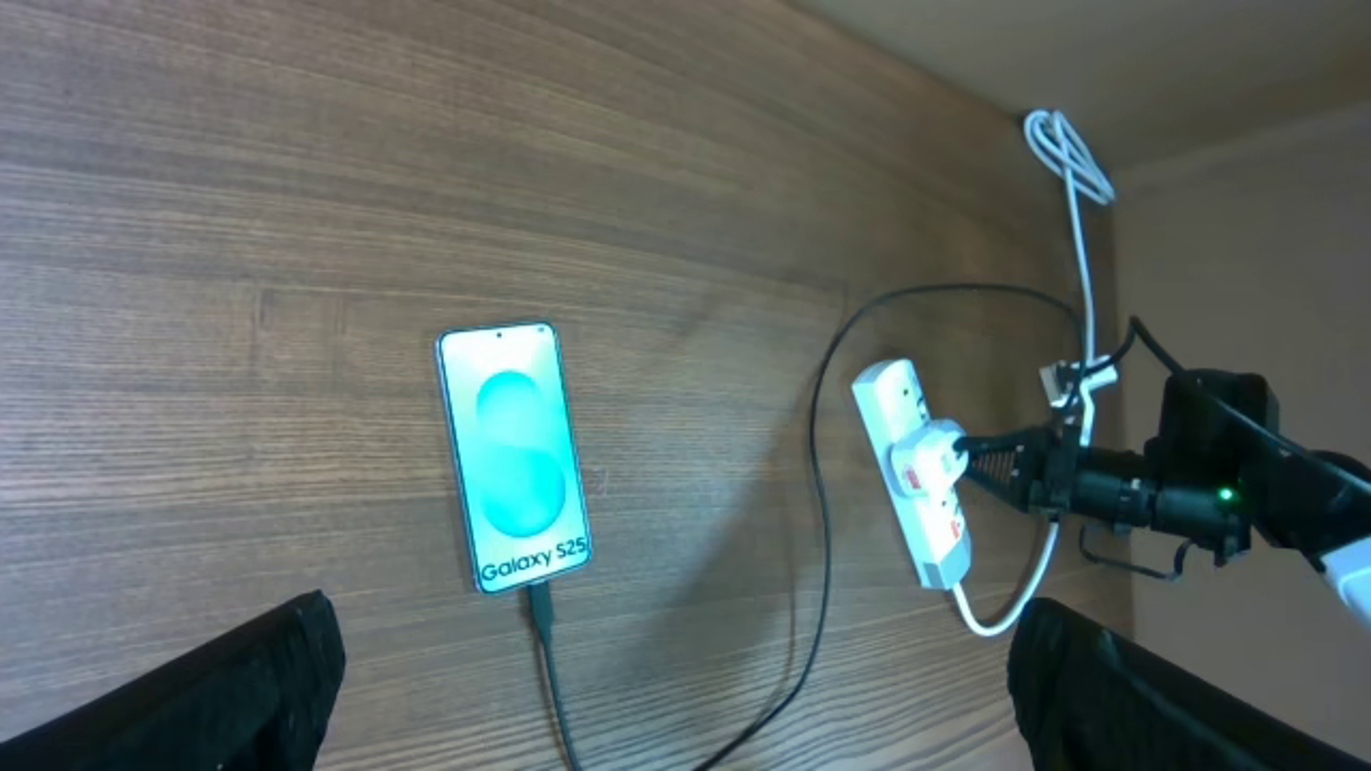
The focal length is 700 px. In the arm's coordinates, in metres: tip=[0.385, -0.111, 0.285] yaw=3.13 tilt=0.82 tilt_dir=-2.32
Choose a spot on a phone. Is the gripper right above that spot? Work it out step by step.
Phone: at (521, 491)
Spot straight below the gripper: (328, 512)
Gap right in the image ≈ 0.097 m
Gap up in the image ≈ 0.009 m
Image right, in the arm's axes = (cos(yaw), sin(yaw)) = (cos(3.13), sin(3.13)) = (-1.000, 0.012)
Image up, in the arm's axes = (-sin(yaw), cos(yaw)) = (-0.012, -1.000)
Move = gap right · image right + gap up · image up = 0.097 · (-1.000, 0.012) + 0.009 · (-0.012, -1.000) = (-0.097, -0.008) m
New position = tip + move = (0.385, -0.111) + (-0.097, -0.008) = (0.288, -0.119) m
Distance to move = √((-0.097)² + (-0.008)²) = 0.097 m
Lined up (within 0.02 m)? 0.097 ≥ 0.02, so no
